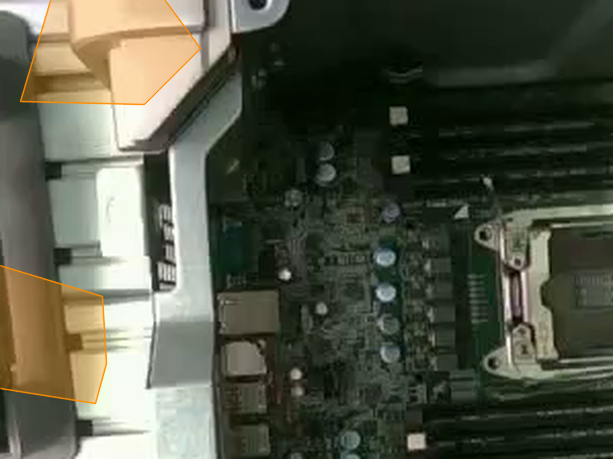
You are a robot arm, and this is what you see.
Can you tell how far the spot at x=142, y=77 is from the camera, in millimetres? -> Around 213mm.
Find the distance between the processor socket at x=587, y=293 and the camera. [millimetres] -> Close to 347mm.
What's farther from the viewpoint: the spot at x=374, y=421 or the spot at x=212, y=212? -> The spot at x=374, y=421, I'd say.
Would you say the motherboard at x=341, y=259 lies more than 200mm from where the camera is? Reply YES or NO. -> YES
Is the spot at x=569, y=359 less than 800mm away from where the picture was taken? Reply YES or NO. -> YES
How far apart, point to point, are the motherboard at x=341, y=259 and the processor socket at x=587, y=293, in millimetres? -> I get 108mm.
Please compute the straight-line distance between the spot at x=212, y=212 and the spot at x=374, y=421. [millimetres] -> Around 154mm, point to point.
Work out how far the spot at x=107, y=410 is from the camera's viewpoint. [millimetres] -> 366mm, roughly.
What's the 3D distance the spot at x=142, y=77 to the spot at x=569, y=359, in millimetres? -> Just about 224mm.
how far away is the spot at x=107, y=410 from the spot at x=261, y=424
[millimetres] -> 79mm or so.
